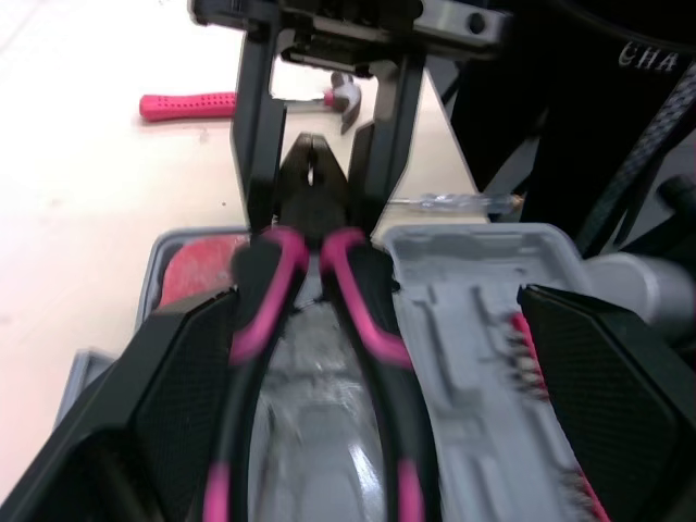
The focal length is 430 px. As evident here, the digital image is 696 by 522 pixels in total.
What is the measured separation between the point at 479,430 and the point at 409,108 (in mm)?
143

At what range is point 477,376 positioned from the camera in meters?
0.205

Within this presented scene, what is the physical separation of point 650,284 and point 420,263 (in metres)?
0.154

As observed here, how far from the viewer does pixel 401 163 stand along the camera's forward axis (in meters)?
0.146

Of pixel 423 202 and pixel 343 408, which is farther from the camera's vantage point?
pixel 423 202

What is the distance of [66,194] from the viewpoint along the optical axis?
29.3 cm

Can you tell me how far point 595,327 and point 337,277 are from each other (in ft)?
0.213

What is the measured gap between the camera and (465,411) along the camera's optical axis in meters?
0.199

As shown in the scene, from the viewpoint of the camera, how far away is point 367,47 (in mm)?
137

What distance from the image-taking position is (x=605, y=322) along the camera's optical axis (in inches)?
2.81

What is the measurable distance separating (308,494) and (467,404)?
0.082 metres

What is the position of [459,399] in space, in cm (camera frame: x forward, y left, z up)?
(20.2, -5.3, -6.6)

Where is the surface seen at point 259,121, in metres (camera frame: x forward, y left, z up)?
(0.133, 0.028, 0.044)

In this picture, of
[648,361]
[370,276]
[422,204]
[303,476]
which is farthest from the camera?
[422,204]

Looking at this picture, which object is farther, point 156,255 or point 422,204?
point 422,204

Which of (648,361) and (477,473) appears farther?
(477,473)

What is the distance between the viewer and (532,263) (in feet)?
0.850

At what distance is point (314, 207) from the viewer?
14.4 centimetres

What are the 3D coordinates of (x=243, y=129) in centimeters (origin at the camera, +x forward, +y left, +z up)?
(13.3, 3.3, 4.1)

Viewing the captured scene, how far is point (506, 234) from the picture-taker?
0.261 m

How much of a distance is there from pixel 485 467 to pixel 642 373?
0.459 ft

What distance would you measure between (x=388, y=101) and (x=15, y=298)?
9.36 inches

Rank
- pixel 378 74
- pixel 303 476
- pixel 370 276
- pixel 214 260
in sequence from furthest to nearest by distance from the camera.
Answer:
pixel 214 260 → pixel 303 476 → pixel 378 74 → pixel 370 276
